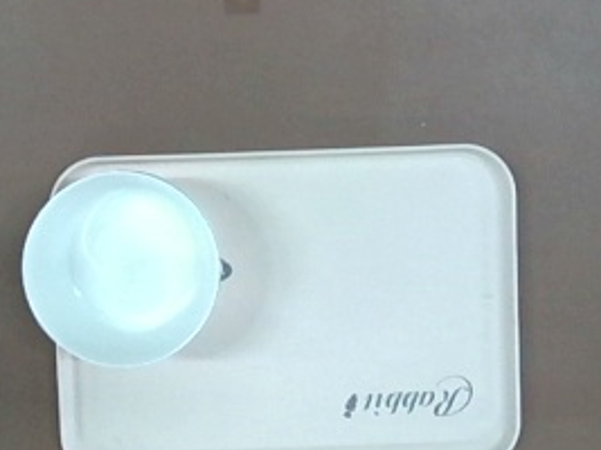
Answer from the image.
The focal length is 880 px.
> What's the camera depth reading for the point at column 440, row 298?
I'd say 0.589 metres.
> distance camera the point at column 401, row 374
0.595 metres, roughly.
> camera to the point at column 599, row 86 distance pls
Estimated at 0.578 metres.
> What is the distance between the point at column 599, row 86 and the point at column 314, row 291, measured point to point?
That's roughly 0.233 metres.
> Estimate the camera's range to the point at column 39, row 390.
It's about 0.589 metres away.
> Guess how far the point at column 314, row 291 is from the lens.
Its depth is about 0.587 metres.
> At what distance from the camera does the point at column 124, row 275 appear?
I'd say 0.565 metres.
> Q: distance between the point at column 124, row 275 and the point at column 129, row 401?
Approximately 0.090 metres.
